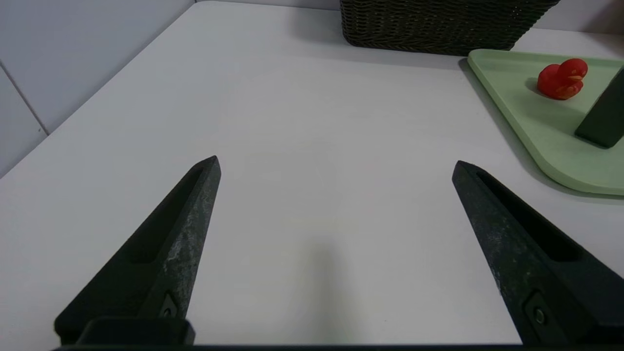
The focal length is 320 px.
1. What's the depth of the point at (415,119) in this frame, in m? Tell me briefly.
Roughly 0.319 meters from the viewpoint.
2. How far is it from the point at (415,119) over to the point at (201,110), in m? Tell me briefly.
That's roughly 0.215 meters.
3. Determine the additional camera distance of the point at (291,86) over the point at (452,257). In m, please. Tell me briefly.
About 0.151 meters.
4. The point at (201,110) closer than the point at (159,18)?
yes
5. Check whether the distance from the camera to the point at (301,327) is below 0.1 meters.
no
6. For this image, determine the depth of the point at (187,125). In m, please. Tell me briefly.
The depth is 0.293 meters.
